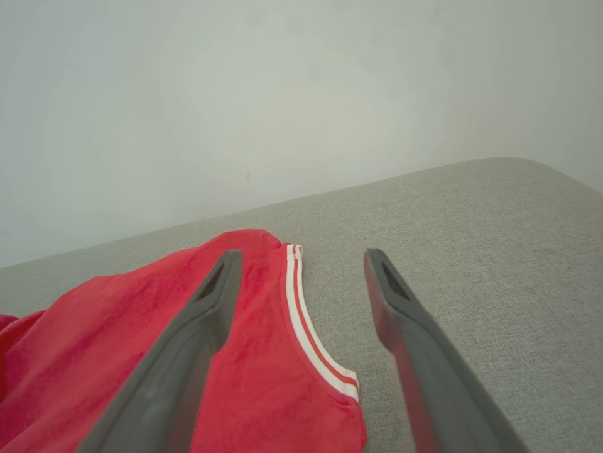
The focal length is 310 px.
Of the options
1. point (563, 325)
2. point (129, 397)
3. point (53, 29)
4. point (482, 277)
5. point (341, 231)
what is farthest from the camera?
point (53, 29)

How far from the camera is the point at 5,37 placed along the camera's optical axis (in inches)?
18.24

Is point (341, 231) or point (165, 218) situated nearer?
point (341, 231)

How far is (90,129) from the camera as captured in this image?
53.4 centimetres

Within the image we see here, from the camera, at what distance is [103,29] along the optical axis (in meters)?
0.459

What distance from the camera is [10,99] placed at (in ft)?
1.669

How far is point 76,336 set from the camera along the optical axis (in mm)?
238

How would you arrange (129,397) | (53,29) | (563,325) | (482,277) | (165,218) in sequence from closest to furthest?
(129,397) < (563,325) < (482,277) < (53,29) < (165,218)

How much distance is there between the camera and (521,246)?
255 millimetres

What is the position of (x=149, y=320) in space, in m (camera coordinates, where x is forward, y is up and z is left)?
(0.239, -0.072, 0.116)

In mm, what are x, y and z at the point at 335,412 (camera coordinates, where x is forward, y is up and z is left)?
(171, -104, -19)

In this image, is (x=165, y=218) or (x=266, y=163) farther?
(x=165, y=218)

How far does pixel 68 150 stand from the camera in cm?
55.2

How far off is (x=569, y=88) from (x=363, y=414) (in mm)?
615

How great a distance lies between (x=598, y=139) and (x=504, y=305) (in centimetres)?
54.7

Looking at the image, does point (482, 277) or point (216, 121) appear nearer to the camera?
point (482, 277)

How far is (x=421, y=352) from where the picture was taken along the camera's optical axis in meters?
0.069

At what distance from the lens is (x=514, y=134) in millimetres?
525

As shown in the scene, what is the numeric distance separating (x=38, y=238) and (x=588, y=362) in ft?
2.828

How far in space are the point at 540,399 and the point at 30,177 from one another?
0.786m

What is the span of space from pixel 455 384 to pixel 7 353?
339mm

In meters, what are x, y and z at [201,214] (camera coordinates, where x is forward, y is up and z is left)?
(0.613, 0.023, 0.195)

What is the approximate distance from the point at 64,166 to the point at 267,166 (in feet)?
1.222
